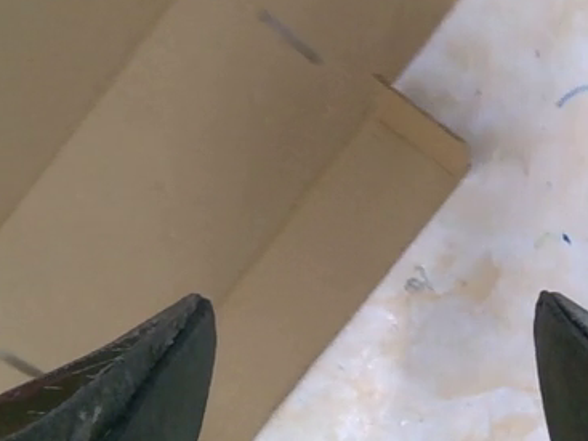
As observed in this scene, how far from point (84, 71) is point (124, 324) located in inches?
4.14

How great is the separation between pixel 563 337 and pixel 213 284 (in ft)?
0.658

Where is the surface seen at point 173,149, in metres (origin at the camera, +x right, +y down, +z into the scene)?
(-0.048, -0.029, 0.293)

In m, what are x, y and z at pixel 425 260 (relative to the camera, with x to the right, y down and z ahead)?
(0.054, 0.016, 0.281)

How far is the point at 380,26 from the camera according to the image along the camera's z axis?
0.933 ft

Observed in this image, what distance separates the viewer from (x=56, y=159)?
292 mm

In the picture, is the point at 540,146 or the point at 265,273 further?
the point at 265,273

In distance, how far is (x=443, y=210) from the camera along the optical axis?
11.01 inches

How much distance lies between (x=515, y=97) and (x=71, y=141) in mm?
180

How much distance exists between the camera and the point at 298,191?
0.975 feet

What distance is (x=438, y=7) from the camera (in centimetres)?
28.5

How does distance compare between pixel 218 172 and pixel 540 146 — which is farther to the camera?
pixel 218 172

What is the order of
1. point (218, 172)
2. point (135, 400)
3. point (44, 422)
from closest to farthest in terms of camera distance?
1. point (44, 422)
2. point (135, 400)
3. point (218, 172)

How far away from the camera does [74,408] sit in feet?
0.293

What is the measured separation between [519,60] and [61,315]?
0.218 m

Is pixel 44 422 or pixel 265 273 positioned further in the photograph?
pixel 265 273

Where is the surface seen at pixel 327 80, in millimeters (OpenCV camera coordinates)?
(15, -58, 288)

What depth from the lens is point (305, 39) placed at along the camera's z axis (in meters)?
0.284

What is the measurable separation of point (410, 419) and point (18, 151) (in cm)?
18.8

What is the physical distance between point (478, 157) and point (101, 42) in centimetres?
15.4

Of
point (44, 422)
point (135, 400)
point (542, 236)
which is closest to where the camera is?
point (44, 422)

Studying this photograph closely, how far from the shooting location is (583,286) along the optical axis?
0.261 m

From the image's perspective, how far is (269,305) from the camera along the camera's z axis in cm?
29.9
